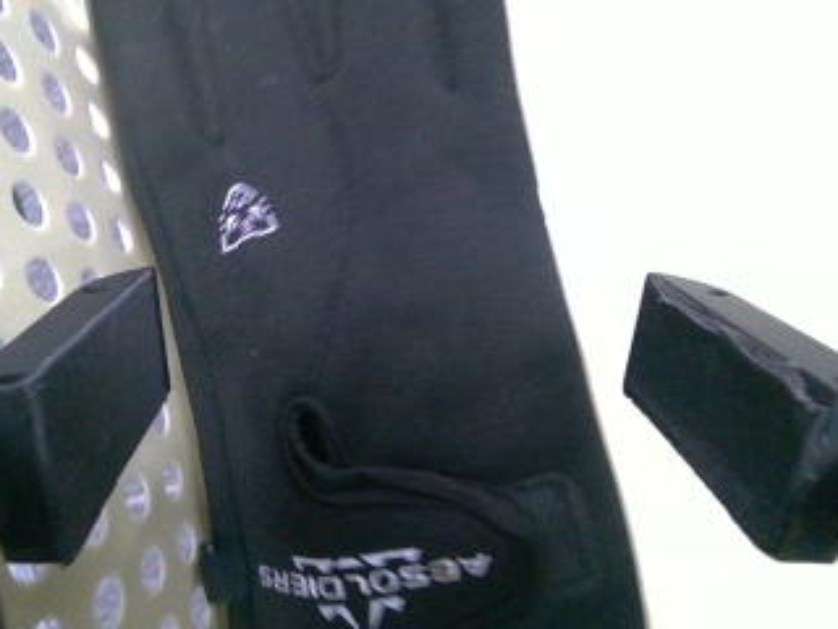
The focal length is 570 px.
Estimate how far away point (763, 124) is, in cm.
13.9
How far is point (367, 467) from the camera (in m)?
0.119
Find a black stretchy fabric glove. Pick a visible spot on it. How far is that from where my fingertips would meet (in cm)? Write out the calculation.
Where the fingertips would meet: pixel (412, 324), depth ≈ 11.2 cm
Black stretchy fabric glove: pixel (412, 499), depth ≈ 11.6 cm
Forward = object depth − fingertip depth = 11.6 − 11.2 = 0.4 cm
Right of the fingertips ≈ 0.0 cm
Down from the fingertips ≈ 3.6 cm
Straight-line distance = √(forward² + right² + down²) = √(0.4² + 0.0² + 3.6²) = 3.6 cm
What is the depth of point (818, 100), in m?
0.138
